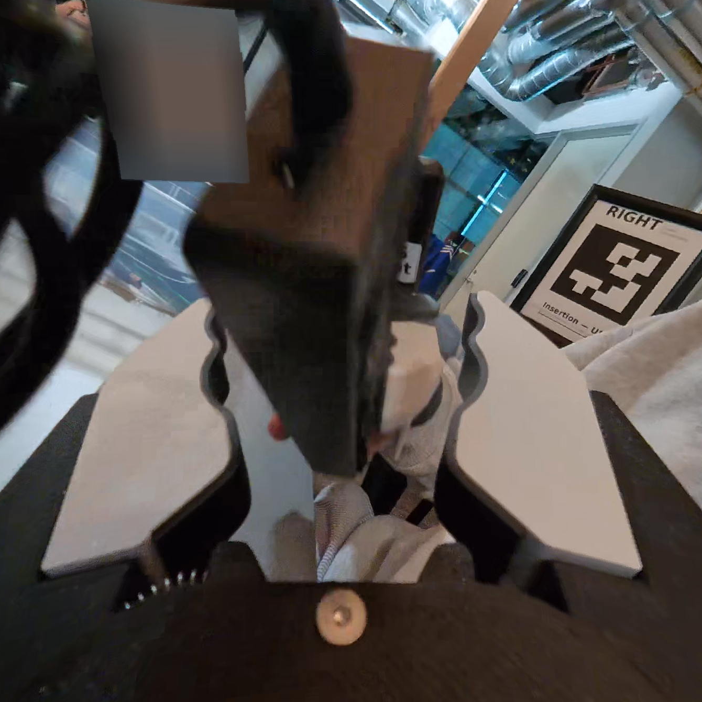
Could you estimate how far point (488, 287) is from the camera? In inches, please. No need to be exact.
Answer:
about 146 in
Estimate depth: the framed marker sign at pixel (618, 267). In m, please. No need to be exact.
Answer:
about 0.77 m
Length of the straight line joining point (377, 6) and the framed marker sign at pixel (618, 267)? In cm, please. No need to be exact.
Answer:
about 514 cm
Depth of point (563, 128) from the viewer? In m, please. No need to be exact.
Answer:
about 3.53 m
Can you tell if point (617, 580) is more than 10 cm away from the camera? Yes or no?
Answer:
no
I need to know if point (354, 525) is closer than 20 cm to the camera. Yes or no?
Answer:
no
